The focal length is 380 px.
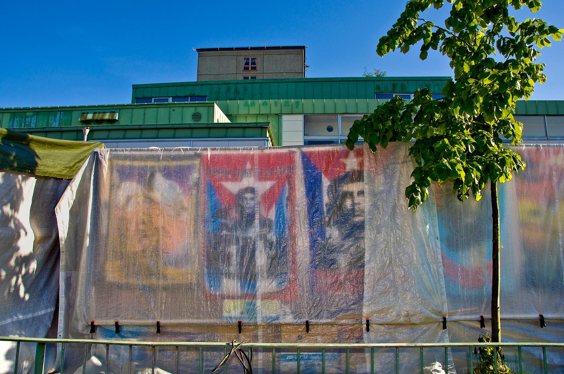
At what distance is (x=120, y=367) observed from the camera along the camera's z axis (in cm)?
408

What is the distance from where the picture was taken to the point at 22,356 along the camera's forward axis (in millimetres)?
3959

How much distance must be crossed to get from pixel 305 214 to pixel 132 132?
5046 millimetres

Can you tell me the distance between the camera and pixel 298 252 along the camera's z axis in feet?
13.9

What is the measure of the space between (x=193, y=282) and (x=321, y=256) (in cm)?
145

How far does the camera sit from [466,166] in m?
3.54

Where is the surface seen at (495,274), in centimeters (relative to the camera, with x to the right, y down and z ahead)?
(219, 90, 392)

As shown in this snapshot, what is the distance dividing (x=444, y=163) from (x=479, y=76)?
0.90 metres

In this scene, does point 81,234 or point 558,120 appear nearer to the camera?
point 81,234

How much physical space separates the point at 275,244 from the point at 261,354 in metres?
1.18

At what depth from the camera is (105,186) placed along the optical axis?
4430 mm

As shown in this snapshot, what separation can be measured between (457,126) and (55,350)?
16.0 feet

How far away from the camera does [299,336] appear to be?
4.19 meters

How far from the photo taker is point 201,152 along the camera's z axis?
449 centimetres

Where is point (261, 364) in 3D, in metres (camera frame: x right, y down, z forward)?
(-0.22, 1.92, 4.11)

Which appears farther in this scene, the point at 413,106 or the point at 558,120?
the point at 558,120

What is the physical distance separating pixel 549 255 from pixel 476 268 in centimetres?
84

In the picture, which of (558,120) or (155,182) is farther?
(558,120)

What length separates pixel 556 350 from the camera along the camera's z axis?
414 centimetres

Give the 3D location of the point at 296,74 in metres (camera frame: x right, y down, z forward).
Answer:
(1.07, -8.13, 27.56)

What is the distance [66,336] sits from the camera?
13.6 ft
